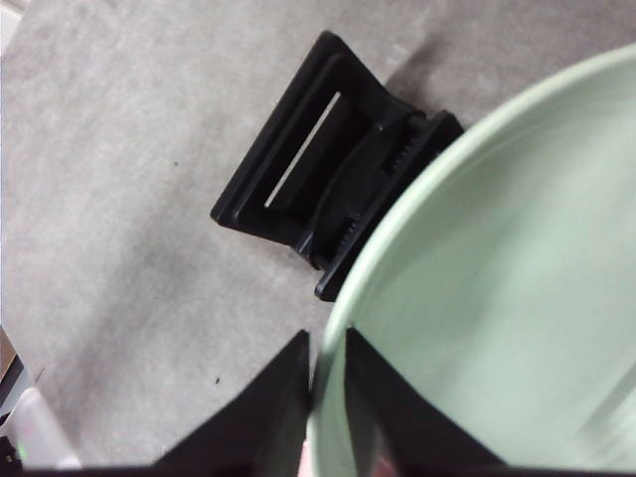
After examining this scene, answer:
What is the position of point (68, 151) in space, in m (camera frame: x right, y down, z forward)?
(-0.257, -0.085, 0.449)

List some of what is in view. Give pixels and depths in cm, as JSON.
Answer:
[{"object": "green plate", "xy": [497, 299], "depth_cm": 15.2}]

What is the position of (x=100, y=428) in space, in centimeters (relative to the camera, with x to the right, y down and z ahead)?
(-18.7, 15.9, 37.3)

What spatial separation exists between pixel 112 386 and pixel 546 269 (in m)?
0.353

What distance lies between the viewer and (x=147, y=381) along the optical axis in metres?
0.356

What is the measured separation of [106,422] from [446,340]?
33.4cm

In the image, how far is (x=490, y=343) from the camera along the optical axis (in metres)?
0.159

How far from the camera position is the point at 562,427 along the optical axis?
0.607ft

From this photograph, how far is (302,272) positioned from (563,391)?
0.171 meters

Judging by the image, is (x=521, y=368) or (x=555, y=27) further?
(x=555, y=27)

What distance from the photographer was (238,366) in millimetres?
318

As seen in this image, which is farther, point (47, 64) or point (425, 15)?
point (47, 64)

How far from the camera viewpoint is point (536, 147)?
121 millimetres

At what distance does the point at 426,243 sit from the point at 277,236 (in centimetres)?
15.7

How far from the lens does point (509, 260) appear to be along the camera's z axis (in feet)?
0.480

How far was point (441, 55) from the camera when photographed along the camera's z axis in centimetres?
27.9

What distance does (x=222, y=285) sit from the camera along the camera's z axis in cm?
33.5

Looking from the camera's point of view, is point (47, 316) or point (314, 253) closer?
point (314, 253)
